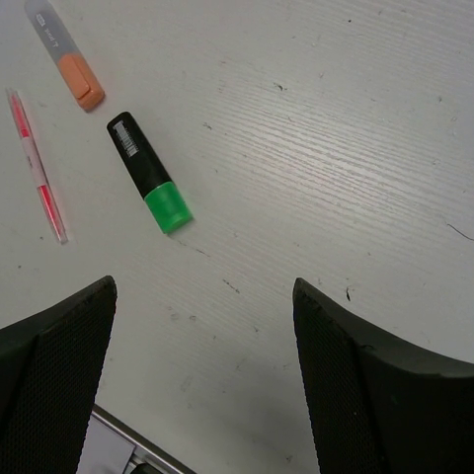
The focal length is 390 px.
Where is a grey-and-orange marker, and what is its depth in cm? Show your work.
Pixel: (66, 54)
Edge pixels: (52, 59), (76, 45)
Span in pixels = √((76 - 52)² + (59 - 45)²) = 28 px
Real span ≈ 2.5 cm
Depth = focal length · real span / span in pixels = 390 · 2.5 / 28 = 34.8 cm
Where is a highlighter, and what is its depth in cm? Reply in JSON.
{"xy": [150, 173], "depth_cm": 29.8}
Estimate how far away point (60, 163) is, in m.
0.339
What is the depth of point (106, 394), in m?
0.319
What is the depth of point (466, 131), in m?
0.251
